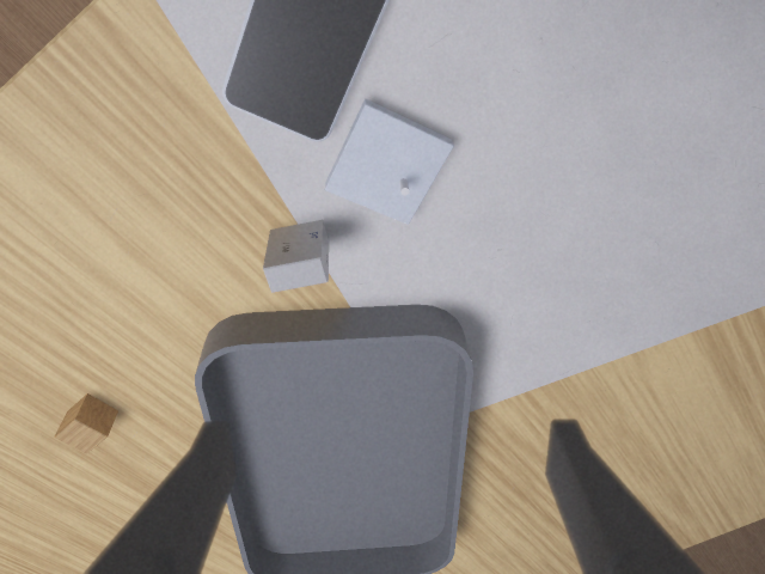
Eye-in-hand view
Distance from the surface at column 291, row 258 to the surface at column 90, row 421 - 9.6 inches
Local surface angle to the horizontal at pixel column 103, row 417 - 90 degrees
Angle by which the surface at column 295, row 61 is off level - 0 degrees
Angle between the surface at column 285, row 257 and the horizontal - 90 degrees
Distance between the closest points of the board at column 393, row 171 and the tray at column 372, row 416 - 3.1 inches
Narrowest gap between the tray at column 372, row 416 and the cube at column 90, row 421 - 3.3 inches
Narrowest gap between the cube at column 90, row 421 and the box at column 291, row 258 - 8.6 inches
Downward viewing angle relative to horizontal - 55 degrees
